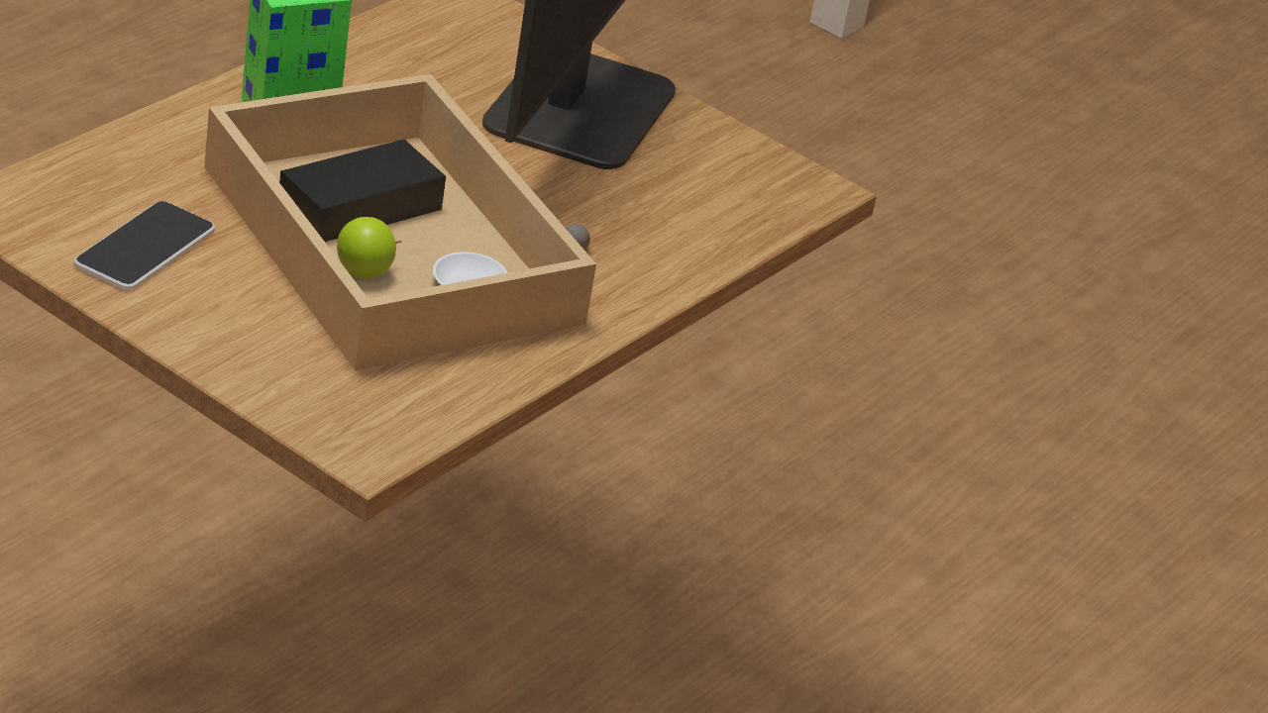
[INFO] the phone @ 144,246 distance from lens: 3.0 m.
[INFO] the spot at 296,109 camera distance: 3.2 m.
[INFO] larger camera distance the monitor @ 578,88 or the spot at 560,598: The spot at 560,598.
